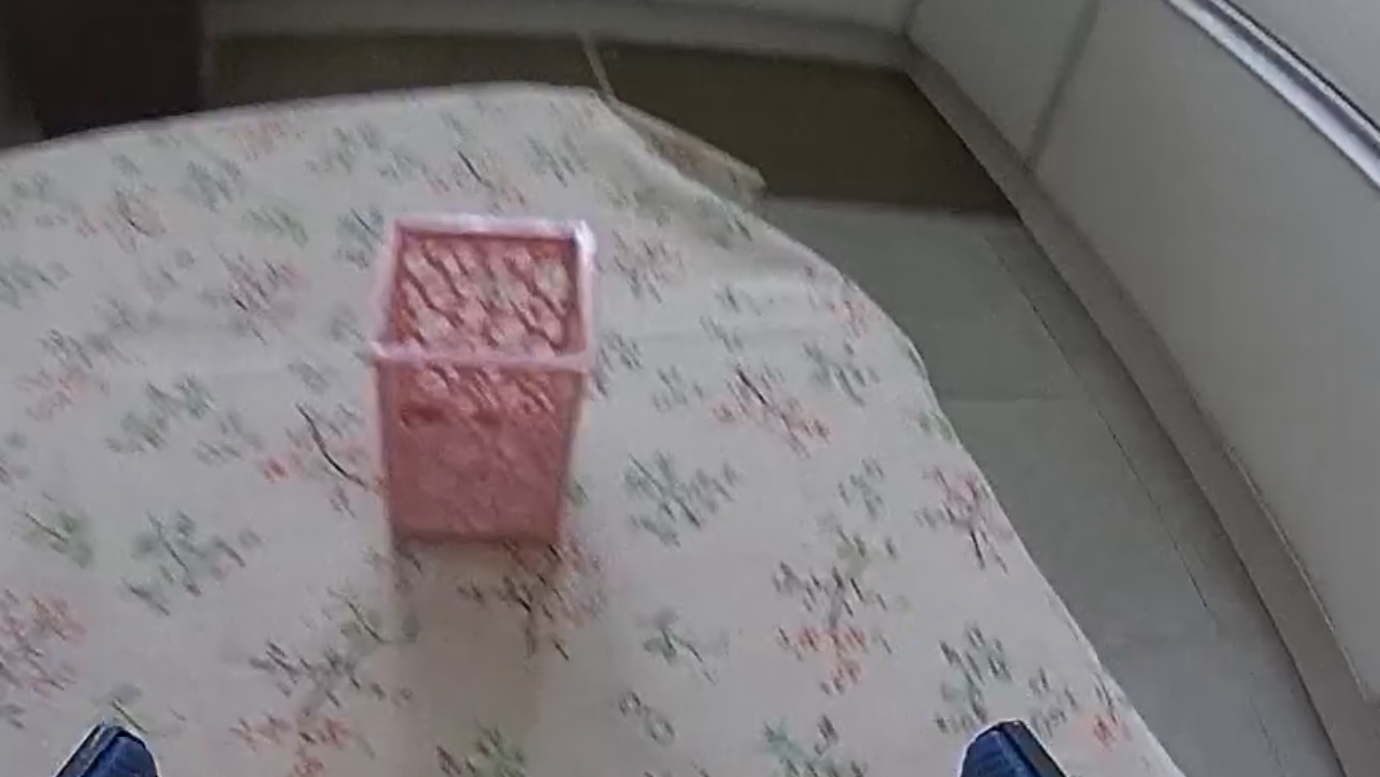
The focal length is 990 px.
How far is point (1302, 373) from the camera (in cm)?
66.3
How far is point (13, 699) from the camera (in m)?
0.312
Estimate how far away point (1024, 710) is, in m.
0.360
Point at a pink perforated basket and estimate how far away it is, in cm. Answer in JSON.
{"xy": [470, 439], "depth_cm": 34.2}
